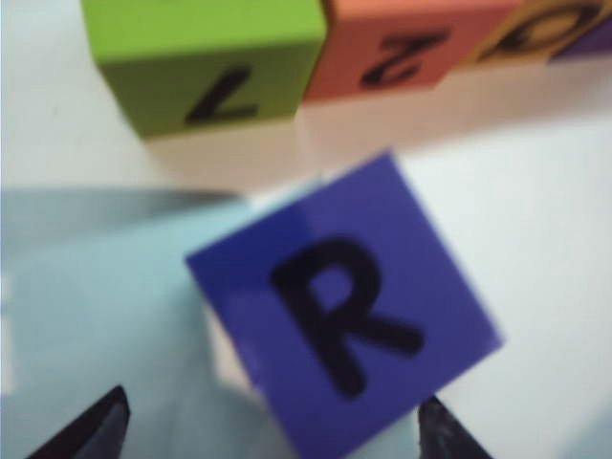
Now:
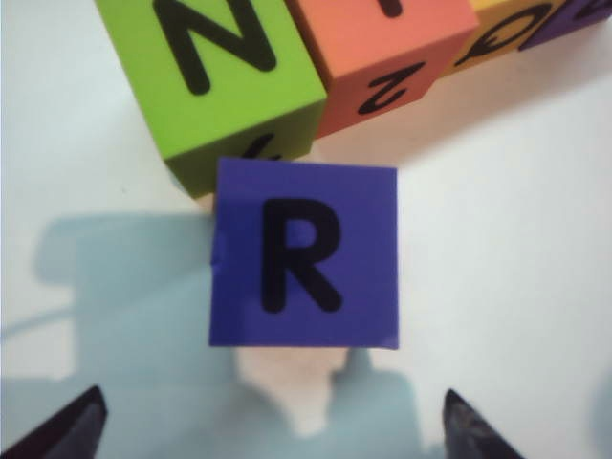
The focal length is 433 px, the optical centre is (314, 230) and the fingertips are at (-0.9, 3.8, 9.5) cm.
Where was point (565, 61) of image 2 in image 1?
[594, 87]
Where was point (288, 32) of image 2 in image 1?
out of view
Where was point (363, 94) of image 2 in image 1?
[371, 54]
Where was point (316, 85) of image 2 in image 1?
[314, 14]
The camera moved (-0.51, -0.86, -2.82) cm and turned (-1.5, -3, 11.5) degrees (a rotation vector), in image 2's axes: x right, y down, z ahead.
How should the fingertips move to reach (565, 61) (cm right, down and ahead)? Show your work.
In image 1: (594, 87)
Lens distortion: small
Corrected for the turn = (594, 87) rotated by (1.5, 3, -11.5) degrees = (593, 11)
Disparity in y = 11 - 61 = -50 px
Pixels from centre = 11 - 230 = -219 px
Depth = (focal length × move down - pixels from centre × move ahead) / disparity = (433 × (-0.86) - (-219) × (-2.82)) / (-50) = (-372.38 - 617.58) / (-50) = -989.96 / (-50) = 19.8 cm
Right of the camera = (x - centre x) × depth / focal length = (565 - 314) × 19.8 / 433 = 11.5 cm
Down from the camera = (y - centre y) × depth / focal length = (61 - 230) × 19.8 / 433 = -7.7 cm
From the fingertips = (right, down, depth) - fingertips = (11.5, -7.7, 19.8) - (-0.9, 3.8, 9.5) = (12.4, -11.5, 10.3) cm
Is that point where the fingertips would close? no
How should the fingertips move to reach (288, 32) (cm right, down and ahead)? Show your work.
In image 1: out of view, so can't triangulate
Depth by eye ≈ 12.7 cm
Right of the camera = (x - centre x) × depth / focal length = (288 - 314) × 12.7 / 433 = -0.8 cm
Down from the camera = (y - centre y) × depth / focal length = (32 - 230) × 12.7 / 433 = -5.8 cm
From the fingertips = (right, down, depth) - fingertips = (-0.8, -5.8, 12.7) - (-0.9, 3.8, 9.5) = (0.1, -9.6, 3.2) cm
Is that point where the fingertips would close? no
